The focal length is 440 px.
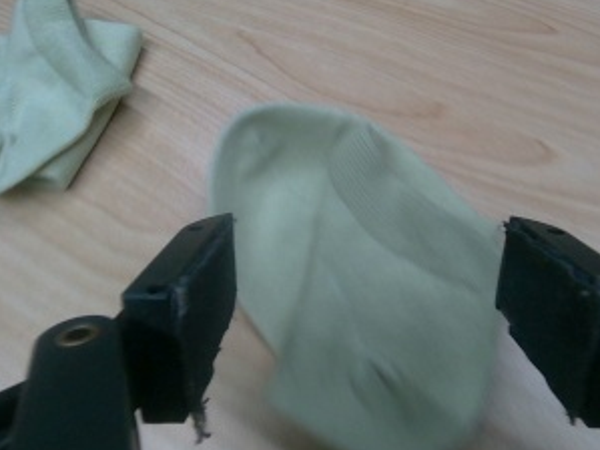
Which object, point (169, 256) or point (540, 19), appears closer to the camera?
point (169, 256)

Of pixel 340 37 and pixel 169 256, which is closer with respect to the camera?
pixel 169 256

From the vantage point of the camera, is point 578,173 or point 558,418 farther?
point 578,173

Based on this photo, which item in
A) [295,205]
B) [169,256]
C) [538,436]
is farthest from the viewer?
[295,205]

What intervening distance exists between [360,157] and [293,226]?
3.2 cm

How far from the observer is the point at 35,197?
168 millimetres

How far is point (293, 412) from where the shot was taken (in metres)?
0.123

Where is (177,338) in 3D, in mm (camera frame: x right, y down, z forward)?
(-19, 18, 69)

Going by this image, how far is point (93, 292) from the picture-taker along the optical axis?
14.8cm

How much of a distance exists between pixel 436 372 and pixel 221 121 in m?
0.123

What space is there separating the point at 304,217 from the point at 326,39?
93 mm

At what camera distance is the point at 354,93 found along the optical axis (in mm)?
175

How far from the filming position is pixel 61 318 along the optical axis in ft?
0.475

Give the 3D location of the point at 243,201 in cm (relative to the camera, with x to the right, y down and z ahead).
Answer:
(-1.8, -0.8, 14.6)

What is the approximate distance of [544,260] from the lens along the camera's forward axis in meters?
0.080

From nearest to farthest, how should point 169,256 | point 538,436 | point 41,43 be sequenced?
point 169,256 → point 538,436 → point 41,43

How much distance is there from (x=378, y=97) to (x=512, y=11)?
0.077 meters

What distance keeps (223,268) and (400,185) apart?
68mm

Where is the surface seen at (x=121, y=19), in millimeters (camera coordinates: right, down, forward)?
(-84, -97, 210)

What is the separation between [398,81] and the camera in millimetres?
175

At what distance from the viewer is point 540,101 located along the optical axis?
6.42 inches

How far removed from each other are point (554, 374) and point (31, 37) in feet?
0.693

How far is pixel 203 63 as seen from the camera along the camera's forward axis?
191mm
